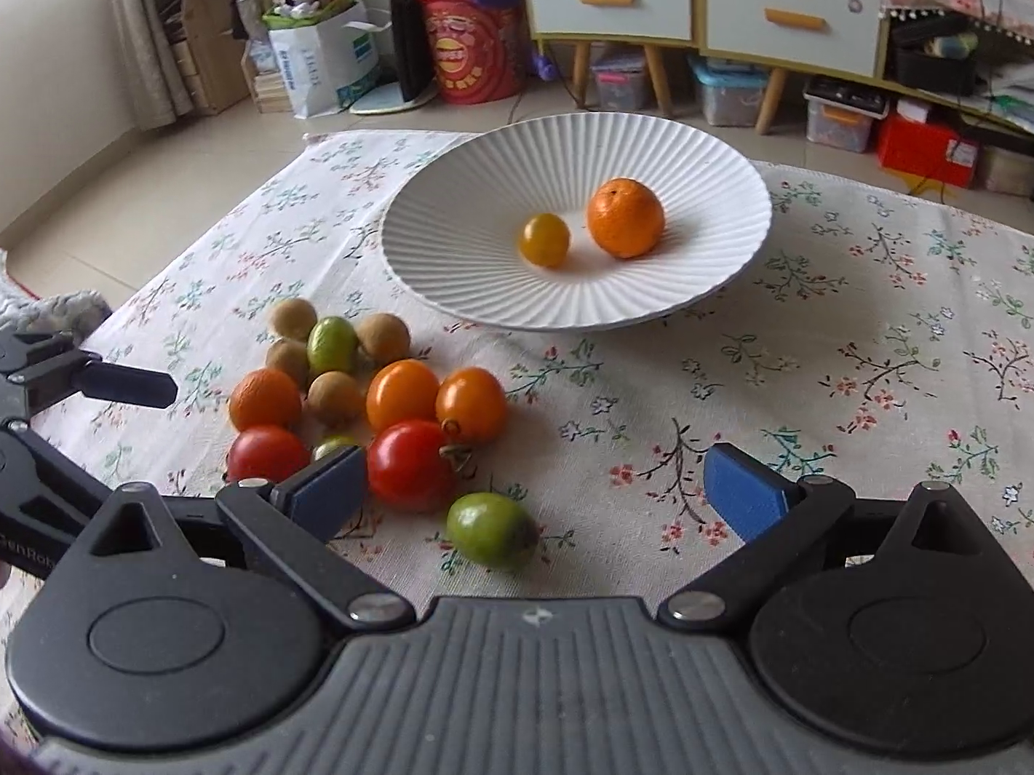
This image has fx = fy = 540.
Operator: Is more or less of the flowered cloth located at 904,383 found on the photo's left half than on its right half?
Robot: less
Operator: If the camera moved only as far as the green fruit located at 490,526 is away, would it still fall short of the tangerine located at 626,217?
Robot: yes
Operator: If a torch held at the camera lights two identical objects, which ends up lit more strongly, the green fruit located at 490,526 or the small yellow tomato located at 544,239?
Robot: the green fruit
Operator: In pixel coordinates with the origin at the top-left and y increasing downward, which has the smaller y value: the small yellow tomato located at 544,239 or the green fruit located at 490,526?
Robot: the small yellow tomato
